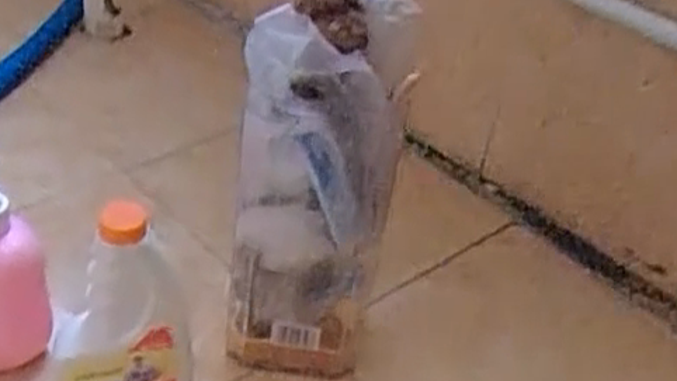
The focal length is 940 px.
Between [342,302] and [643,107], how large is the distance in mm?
373

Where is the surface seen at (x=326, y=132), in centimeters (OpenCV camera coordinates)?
(-0.8, -4.0, 65.7)

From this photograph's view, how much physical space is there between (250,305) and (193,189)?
0.207 m

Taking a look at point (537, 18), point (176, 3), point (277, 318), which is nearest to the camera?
point (277, 318)

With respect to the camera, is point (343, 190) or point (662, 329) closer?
point (343, 190)

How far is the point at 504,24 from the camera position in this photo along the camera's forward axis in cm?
85.9

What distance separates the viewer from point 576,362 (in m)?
0.815

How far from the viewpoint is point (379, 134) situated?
65.1 centimetres

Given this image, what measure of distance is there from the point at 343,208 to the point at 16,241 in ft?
0.820

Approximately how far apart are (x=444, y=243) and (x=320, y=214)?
24.5 cm

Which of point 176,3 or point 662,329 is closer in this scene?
point 662,329

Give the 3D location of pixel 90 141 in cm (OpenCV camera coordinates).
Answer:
(-25.7, -5.1, 97.0)

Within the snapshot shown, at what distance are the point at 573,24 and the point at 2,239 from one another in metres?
0.509

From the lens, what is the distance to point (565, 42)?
85.8cm

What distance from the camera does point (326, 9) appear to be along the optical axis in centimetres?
69.9

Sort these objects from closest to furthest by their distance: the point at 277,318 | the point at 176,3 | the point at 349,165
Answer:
the point at 349,165
the point at 277,318
the point at 176,3

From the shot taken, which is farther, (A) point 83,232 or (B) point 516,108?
(B) point 516,108

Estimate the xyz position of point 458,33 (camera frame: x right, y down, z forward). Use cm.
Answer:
(11.3, -14.8, 88.3)

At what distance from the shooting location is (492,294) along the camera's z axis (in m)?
0.874

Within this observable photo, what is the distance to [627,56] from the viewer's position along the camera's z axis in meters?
0.850

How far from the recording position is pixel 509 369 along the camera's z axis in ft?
2.618

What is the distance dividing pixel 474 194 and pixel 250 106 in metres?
0.390

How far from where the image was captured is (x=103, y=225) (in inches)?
23.34
